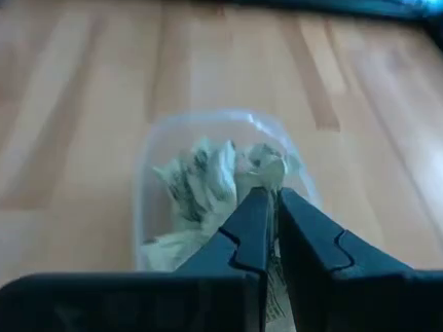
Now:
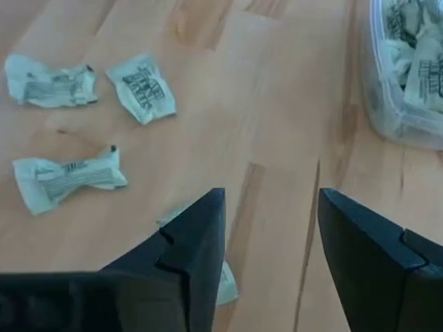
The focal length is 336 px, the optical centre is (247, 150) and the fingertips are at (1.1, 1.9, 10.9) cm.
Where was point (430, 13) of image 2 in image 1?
[212, 190]
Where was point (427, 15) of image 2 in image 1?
[210, 193]
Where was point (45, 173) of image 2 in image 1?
out of view
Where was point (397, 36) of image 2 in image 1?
[186, 211]
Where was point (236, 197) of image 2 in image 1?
out of view
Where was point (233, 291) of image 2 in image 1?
out of view
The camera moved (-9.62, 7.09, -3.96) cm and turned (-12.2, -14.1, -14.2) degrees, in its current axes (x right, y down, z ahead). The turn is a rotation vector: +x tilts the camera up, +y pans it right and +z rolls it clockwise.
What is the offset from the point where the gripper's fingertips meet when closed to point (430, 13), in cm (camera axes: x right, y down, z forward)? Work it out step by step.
In image 1: (212, 190)
Lens distortion: small
Corrected for the turn = (212, 190) rotated by (12.2, 14.1, 14.2) degrees = (295, 119)
Disparity in x = 295 - 430 = -135 px
Pixels from centre = 295 - 247 = 48 px
Depth = (focal length * move right - pixels from centre * move ahead) / disparity = (336 * (-9.62) - 48 * (-3.96)) / (-135) = (-3232.32 - (-190.08)) / (-135) = -3042.24 / (-135) = 22.5 cm
Right of the camera ~ 12.4 cm
Down from the camera ~ -9.3 cm
Offset = (right, down, depth) - fingertips = (12.4, -9.3, 22.5) - (1.1, 1.9, 10.9) = (11.3, -11.2, 11.6) cm
Between the fingers? no
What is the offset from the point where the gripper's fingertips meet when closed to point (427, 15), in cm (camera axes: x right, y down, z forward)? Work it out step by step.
In image 1: (210, 193)
Lens distortion: small
Corrected for the turn = (210, 193) rotated by (12.2, 14.1, 14.2) degrees = (292, 121)
Disparity in x = 292 - 427 = -135 px
Pixels from centre = 292 - 247 = 45 px
Depth = (focal length * move right - pixels from centre * move ahead) / disparity = (336 * (-9.62) - 45 * (-3.96)) / (-135) = (-3232.32 - (-178.2)) / (-135) = -3054.12 / (-135) = 22.6 cm
Right of the camera ~ 12.3 cm
Down from the camera ~ -9.2 cm
Offset = (right, down, depth) - fingertips = (12.3, -9.2, 22.6) - (1.1, 1.9, 10.9) = (11.2, -11.1, 11.7) cm
Between the fingers? no
